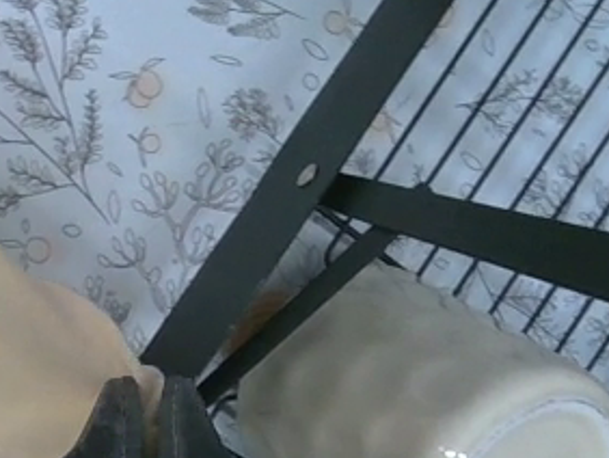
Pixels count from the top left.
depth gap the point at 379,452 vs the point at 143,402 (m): 0.106
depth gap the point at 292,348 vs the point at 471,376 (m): 0.038
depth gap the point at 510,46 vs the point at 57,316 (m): 0.159
